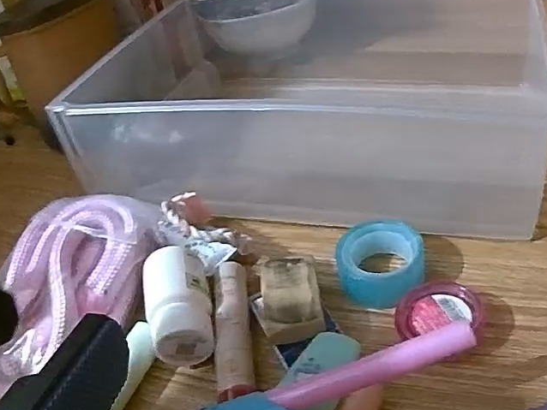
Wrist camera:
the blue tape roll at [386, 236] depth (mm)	237
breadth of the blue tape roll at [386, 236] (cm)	3.7
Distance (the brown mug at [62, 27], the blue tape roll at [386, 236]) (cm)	25.4
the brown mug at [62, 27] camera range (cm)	30.7
